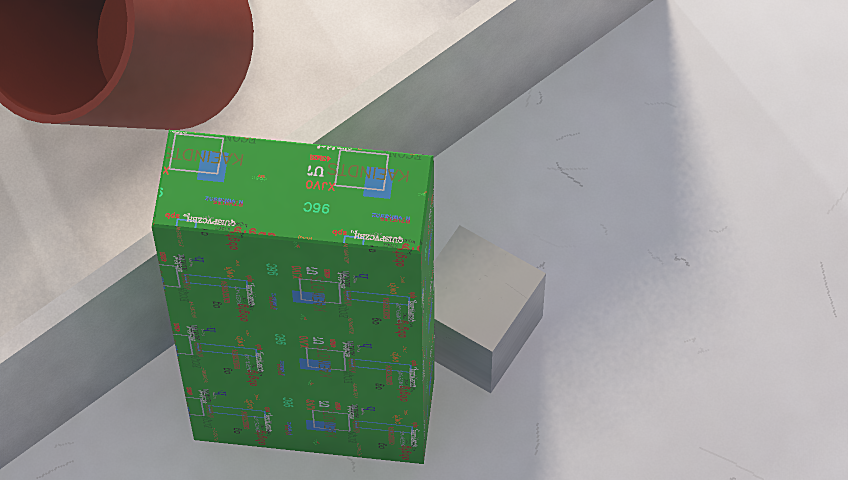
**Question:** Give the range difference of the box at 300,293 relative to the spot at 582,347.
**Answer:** I'd say -13.8 centimetres.

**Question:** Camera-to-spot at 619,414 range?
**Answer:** 103.5 centimetres or so.

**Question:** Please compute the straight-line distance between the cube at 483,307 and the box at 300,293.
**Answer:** About 12.2 centimetres apart.

